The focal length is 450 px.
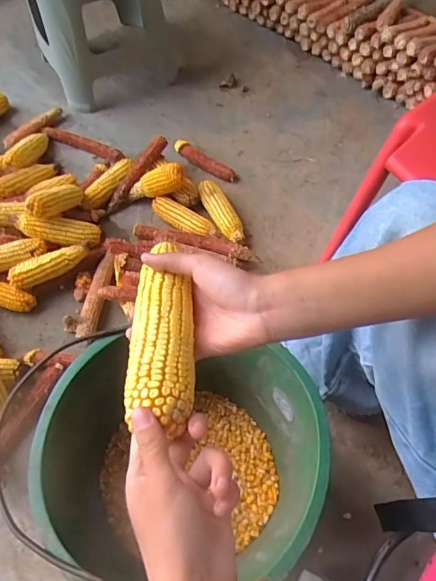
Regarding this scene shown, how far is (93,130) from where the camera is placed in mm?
1042

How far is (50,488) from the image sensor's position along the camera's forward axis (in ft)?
1.973

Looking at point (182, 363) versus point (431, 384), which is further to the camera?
point (431, 384)

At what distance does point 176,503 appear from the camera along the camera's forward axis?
25.5cm

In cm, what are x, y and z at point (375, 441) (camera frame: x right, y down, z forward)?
(25.4, 24.2, 71.8)

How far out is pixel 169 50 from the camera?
1182mm

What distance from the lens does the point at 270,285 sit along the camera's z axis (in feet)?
1.058

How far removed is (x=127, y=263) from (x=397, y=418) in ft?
1.783

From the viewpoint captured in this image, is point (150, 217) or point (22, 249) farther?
point (150, 217)

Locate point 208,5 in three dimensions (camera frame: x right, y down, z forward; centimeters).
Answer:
(-2.7, -83.1, 130.0)

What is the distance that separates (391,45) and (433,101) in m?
0.551

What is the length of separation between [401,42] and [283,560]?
1064 mm

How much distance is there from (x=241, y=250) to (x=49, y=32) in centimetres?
64.8

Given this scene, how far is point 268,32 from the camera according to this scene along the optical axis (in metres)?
1.243

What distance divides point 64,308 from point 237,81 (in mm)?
714

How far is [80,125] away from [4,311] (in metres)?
0.498

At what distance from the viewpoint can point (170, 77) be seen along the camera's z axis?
3.665 ft

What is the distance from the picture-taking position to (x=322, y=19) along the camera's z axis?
1112 millimetres

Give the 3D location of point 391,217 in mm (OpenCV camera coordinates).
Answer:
(144, -60, 371)

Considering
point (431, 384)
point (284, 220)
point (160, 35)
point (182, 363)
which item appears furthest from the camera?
point (160, 35)

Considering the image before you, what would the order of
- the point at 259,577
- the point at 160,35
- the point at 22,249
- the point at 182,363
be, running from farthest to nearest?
1. the point at 160,35
2. the point at 22,249
3. the point at 259,577
4. the point at 182,363

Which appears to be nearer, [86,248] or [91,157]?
[86,248]

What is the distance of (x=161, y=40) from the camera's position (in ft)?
3.789
